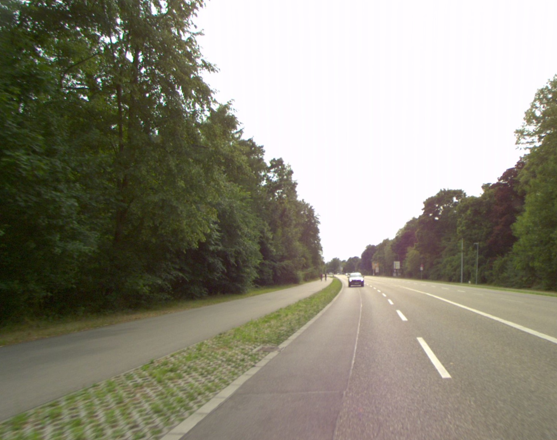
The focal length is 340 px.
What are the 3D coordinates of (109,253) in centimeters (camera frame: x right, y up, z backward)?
(-627, -145, -1540)

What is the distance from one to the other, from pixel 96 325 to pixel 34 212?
4074 mm

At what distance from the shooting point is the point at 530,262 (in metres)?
26.6

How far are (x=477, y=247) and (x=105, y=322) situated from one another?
150ft

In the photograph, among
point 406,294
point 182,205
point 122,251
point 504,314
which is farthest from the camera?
point 406,294

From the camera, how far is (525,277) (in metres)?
26.8

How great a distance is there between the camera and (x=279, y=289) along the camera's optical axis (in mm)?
32912

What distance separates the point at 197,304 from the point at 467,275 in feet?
139

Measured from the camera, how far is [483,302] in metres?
14.2

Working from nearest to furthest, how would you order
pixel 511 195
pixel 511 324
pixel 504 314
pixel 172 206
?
pixel 511 324
pixel 504 314
pixel 172 206
pixel 511 195

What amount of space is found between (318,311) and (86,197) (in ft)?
29.9

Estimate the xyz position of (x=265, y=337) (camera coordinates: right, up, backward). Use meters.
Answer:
(-0.29, -3.09, -9.02)

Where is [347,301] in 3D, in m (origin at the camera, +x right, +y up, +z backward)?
(4.17, -4.79, -19.69)

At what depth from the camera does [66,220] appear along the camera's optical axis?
460 inches

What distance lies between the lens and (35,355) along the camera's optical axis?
8225mm

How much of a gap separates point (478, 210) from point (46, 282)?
155 feet

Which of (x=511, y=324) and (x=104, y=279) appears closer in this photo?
(x=511, y=324)

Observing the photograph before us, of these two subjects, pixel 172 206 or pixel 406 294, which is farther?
pixel 406 294

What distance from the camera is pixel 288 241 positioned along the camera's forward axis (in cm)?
4506

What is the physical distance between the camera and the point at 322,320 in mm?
11898

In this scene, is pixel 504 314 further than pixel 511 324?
Yes

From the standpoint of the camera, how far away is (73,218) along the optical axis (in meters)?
11.8

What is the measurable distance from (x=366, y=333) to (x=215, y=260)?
558 inches
